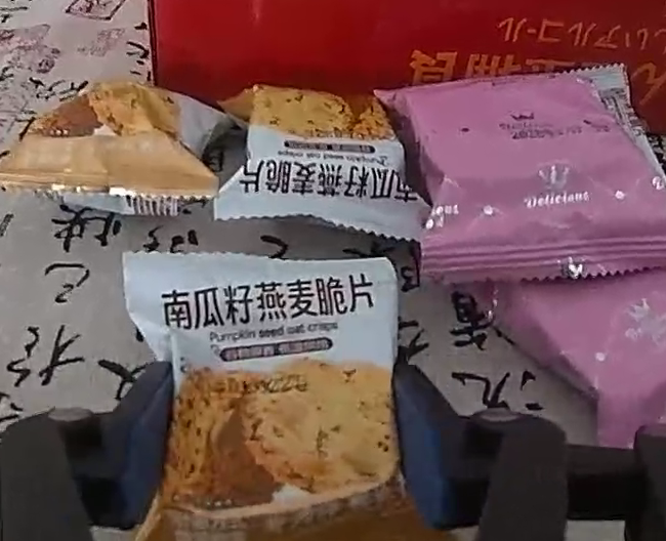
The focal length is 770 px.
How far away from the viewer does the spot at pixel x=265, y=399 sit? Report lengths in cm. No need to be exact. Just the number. 15
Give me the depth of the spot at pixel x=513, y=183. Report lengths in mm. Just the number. 193
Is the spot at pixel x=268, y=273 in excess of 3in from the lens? yes
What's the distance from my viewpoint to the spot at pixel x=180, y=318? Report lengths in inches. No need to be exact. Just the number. 7
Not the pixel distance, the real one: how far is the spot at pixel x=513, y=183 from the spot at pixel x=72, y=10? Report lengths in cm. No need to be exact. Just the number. 24
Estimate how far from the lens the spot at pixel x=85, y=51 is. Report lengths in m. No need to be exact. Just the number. 0.31
